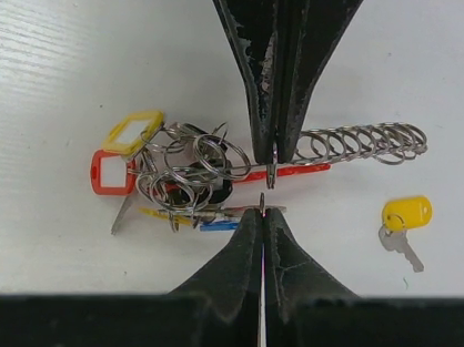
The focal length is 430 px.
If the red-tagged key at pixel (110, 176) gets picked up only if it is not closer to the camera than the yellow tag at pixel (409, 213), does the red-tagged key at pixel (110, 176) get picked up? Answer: No.
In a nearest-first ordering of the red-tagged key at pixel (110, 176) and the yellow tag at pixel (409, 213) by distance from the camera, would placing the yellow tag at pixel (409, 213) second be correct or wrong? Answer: Correct.
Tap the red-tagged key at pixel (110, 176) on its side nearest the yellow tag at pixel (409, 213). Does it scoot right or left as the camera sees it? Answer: Left.
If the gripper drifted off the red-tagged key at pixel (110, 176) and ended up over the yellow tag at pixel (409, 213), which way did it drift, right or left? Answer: Right.
